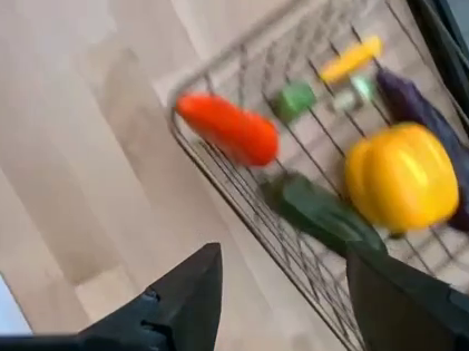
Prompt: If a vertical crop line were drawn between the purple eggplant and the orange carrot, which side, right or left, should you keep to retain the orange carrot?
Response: Left.

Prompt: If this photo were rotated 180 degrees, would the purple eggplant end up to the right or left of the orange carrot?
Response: Left.

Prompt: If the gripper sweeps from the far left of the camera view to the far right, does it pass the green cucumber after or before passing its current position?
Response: After.

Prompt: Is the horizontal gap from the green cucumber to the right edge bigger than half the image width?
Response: No.

